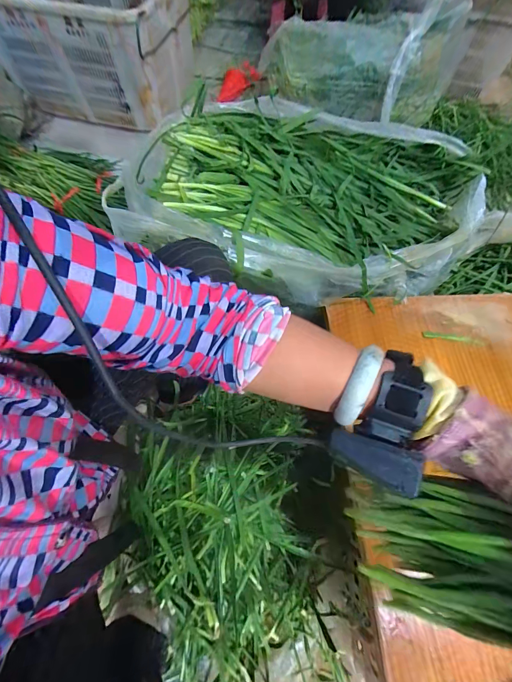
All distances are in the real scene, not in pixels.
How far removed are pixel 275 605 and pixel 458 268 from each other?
0.795 metres

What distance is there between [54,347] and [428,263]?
55.2 centimetres

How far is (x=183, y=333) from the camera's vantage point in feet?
0.745

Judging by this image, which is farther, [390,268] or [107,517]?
[107,517]

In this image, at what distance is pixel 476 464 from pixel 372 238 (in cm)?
41.5

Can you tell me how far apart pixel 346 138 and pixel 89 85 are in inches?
47.35

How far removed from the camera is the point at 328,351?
23.9 centimetres

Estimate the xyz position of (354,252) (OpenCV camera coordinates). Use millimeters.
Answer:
(163, -147, 509)

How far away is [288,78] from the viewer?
0.988 m

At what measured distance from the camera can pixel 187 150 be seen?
50.8cm

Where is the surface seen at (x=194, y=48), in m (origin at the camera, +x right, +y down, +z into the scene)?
(-0.317, -1.505, 1.586)

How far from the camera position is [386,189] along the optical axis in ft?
1.892

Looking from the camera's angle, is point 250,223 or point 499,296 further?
point 499,296

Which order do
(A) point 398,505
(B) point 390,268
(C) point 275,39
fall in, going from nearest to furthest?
(A) point 398,505
(B) point 390,268
(C) point 275,39

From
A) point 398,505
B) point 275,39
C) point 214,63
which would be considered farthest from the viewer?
point 214,63

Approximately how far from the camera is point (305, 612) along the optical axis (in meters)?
0.504

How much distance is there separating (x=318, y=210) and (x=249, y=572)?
0.574 meters

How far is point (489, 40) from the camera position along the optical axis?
107.8cm

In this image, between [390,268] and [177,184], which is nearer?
[177,184]

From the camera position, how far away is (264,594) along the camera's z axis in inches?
19.22

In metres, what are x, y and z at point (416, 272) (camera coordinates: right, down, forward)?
(0.272, -0.117, 0.525)

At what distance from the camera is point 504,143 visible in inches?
43.57

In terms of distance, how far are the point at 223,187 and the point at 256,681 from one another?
30.29 inches
